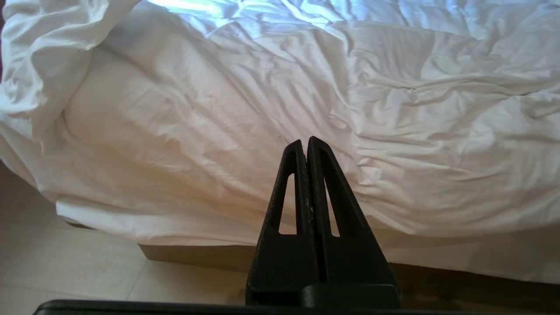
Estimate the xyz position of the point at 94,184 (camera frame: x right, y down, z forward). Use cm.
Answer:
(-36.3, 4.3, 56.4)

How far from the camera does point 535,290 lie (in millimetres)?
720

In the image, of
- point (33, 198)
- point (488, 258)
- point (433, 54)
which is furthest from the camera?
point (33, 198)

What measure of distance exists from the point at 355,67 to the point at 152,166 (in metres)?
0.37

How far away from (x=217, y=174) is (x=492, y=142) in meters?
0.37

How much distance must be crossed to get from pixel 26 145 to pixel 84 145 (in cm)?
18.1

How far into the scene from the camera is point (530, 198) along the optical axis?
1.212 feet

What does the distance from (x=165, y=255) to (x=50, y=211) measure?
1.678ft

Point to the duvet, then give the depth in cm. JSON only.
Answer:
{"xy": [219, 110], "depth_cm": 40.9}

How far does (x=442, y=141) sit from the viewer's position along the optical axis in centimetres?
37.1

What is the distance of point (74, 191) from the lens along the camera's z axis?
1.920 ft

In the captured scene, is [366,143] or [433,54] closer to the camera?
[366,143]

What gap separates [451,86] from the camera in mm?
433

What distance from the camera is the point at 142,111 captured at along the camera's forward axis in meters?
0.43

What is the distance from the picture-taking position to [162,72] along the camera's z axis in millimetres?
442

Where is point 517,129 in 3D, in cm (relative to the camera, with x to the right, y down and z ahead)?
(31.8, -4.5, 38.0)

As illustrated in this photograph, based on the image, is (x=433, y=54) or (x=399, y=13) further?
(x=399, y=13)

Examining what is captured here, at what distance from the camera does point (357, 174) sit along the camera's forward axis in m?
0.40
